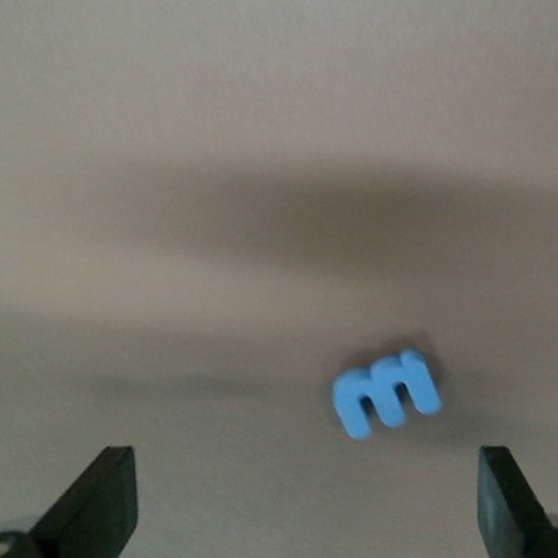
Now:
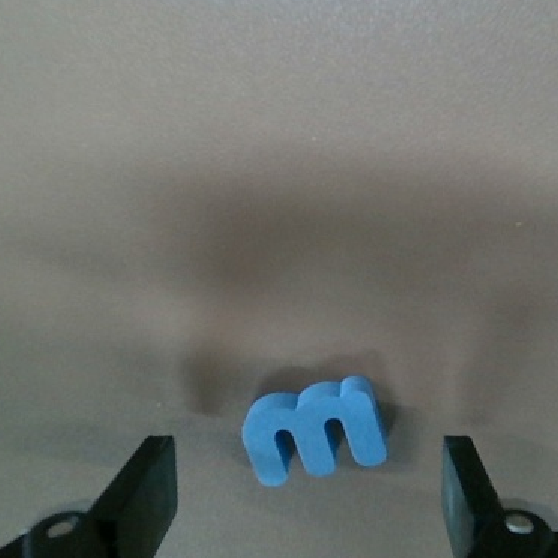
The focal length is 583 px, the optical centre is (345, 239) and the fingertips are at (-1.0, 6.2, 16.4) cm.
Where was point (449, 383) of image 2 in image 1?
[479, 345]
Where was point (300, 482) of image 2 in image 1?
[381, 432]
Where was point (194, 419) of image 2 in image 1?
[294, 395]
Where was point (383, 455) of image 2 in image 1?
[439, 404]
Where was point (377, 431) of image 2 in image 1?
[432, 387]
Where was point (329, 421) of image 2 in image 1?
[396, 384]
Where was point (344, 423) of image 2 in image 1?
[407, 385]
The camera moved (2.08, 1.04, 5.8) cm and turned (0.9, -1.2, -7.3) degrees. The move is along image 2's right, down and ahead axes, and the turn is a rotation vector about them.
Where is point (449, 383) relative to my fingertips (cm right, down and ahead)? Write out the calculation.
Match in image 1: (479, 345)
Lens distortion: small
With the camera's turn undone = (479, 345) rotated by (-0.9, 1.2, 7.3) degrees = (477, 372)
Shift in x = 477 - 449 = 28 px
Pixels from centre = 477 - 345 = 132 px
Depth = (focal length × move right - pixels from centre × move ahead) / shift = (583 × 2.08 - 132 × 5.8) / 28 = (1212.64 - 765.6) / 28 = 447.04 / 28 = 16.0 cm
Right of the camera = (x - centre x) × depth / focal length = (449 - 345) × 16.0 / 583 = 2.9 cm
Down from the camera = (y - centre y) × depth / focal length = (383 - 239) × 16.0 / 583 = 4.0 cm
Offset = (right, down, depth) - fingertips = (2.9, 4.0, 16.0) - (-1.0, 6.2, 16.4) = (3.9, -2.2, -0.4) cm
Would the fingertips close on that exact spot? no
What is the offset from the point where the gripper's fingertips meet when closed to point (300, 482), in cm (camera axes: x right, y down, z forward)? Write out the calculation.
Match in image 1: (381, 432)
Lens distortion: small
With the camera's turn undone = (381, 432) rotated by (-0.9, 1.2, 7.3) degrees = (368, 446)
Shift in x = 368 - 300 = 68 px
Pixels from centre = 368 - 345 = 23 px
Depth = (focal length × move right - pixels from centre × move ahead) / shift = (583 × 2.08 - 23 × 5.8) / 68 = (1212.64 - 133.4) / 68 = 1079.24 / 68 = 15.9 cm
Right of the camera = (x - centre x) × depth / focal length = (300 - 345) × 15.9 / 583 = -1.2 cm
Down from the camera = (y - centre y) × depth / focal length = (482 - 239) × 15.9 / 583 = 6.6 cm
Offset = (right, down, depth) - fingertips = (-1.2, 6.6, 15.9) - (-1.0, 6.2, 16.4) = (-0.2, 0.4, -0.5) cm
Would the fingertips close on that exact spot? yes
